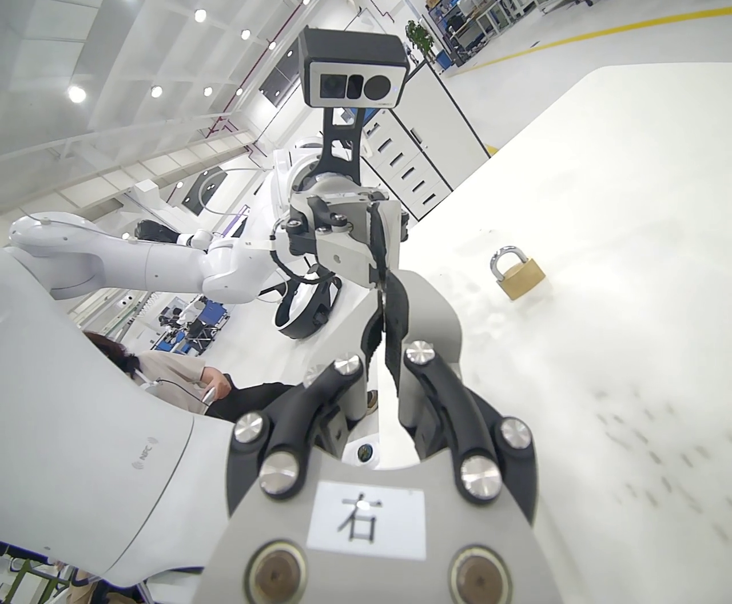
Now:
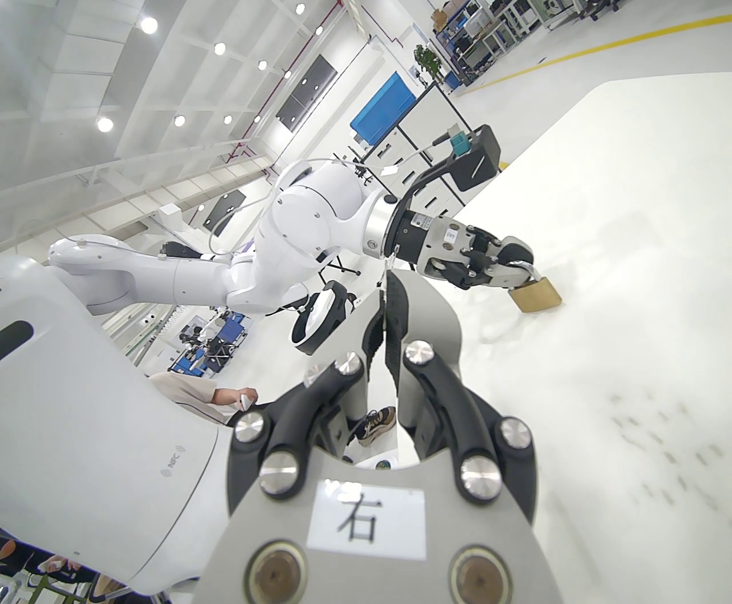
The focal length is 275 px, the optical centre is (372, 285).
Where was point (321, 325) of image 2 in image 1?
[305, 308]
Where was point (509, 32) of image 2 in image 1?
[503, 13]
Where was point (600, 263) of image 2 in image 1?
[589, 254]
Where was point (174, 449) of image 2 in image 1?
[146, 441]
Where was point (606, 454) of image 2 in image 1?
[589, 451]
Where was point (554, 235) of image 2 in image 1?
[543, 223]
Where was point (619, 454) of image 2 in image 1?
[602, 451]
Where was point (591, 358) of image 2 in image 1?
[576, 352]
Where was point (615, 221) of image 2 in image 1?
[606, 211]
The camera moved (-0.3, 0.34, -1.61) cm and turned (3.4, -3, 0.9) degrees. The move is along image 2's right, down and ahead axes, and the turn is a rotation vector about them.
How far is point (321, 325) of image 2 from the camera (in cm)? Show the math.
Same point in image 1: (305, 308)
Lens distortion: small
Without the rotation = (305, 308) rotated by (-3.4, 3, -0.9) degrees = (320, 325)
Shift in x = 320 - 321 = -1 px, too small to triangulate
Depth ~ 210.2 cm
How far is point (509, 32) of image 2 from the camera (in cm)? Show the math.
Same point in image 1: (503, 13)
Lens distortion: too large to triangulate
Depth ~ 436.7 cm
